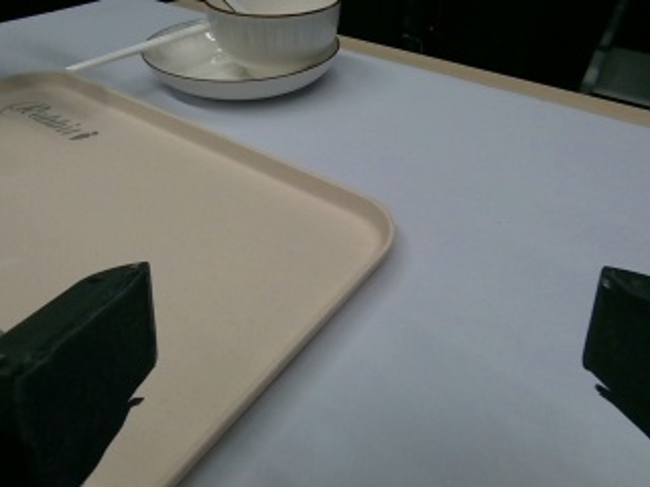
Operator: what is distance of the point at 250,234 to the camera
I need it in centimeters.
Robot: 25.0 cm
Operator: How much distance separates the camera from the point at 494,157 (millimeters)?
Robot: 315 mm
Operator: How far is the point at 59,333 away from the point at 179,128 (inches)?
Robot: 11.4 in
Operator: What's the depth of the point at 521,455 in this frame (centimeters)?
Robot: 16.4 cm
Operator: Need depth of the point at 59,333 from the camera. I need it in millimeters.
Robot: 62 mm
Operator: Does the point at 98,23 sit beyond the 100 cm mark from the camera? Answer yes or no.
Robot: no
